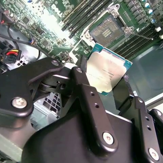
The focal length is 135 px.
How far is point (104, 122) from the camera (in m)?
0.07
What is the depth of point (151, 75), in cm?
25.2
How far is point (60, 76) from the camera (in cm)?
10.2
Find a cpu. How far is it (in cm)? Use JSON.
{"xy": [108, 70], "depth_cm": 14.3}
